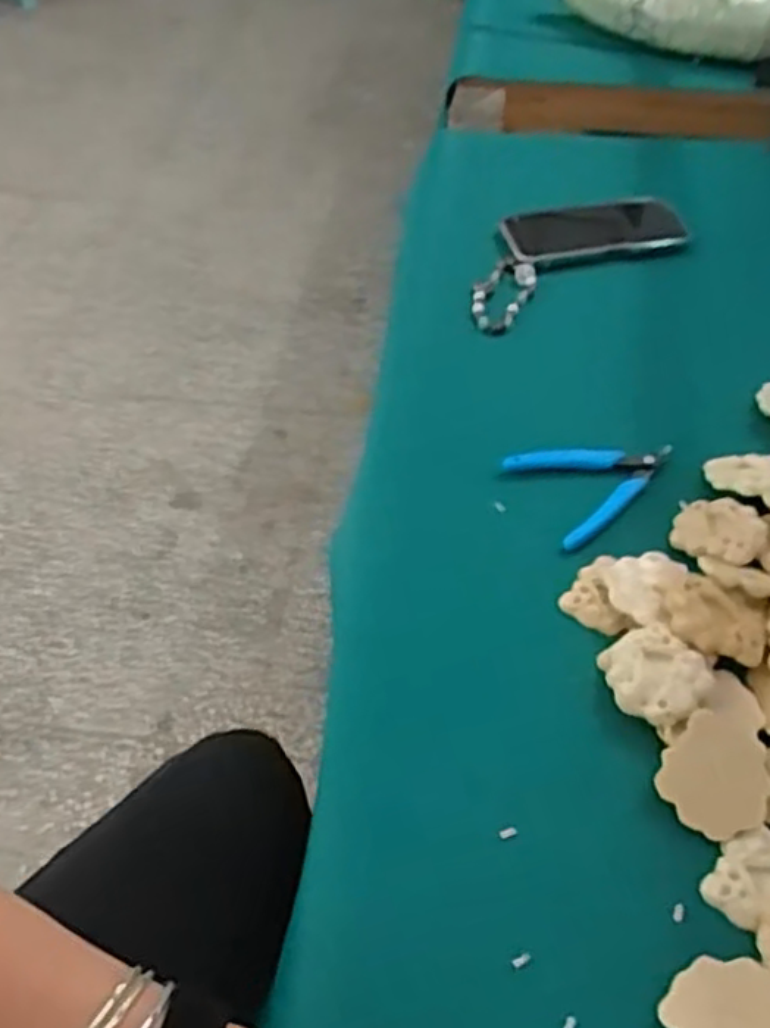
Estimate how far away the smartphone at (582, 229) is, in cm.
89.5
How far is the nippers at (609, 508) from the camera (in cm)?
68.0
